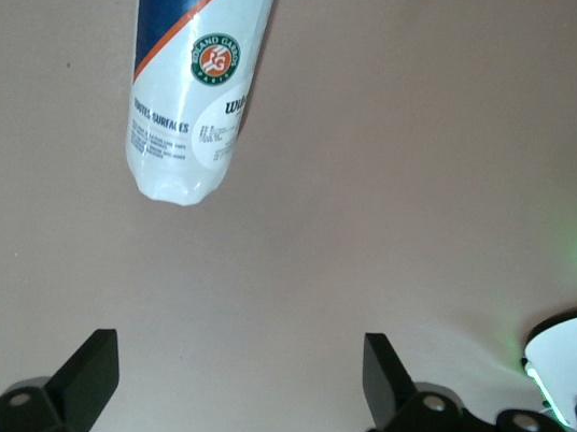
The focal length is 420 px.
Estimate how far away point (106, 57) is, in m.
0.296
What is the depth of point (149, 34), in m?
0.223
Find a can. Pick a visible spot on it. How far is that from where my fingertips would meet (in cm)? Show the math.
Where the fingertips would meet: at (242, 356), depth ≈ 16.4 cm
Can: at (201, 66), depth ≈ 22.5 cm
Forward = object depth − fingertip depth = 22.5 − 16.4 = 6.1 cm
Right of the fingertips ≈ -2.6 cm
Down from the fingertips ≈ -13.4 cm
Distance = √(forward² + right² + down²) = √(6.1² + (-2.6)² + (-13.4)²) = 15.0 cm
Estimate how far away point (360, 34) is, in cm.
28.5
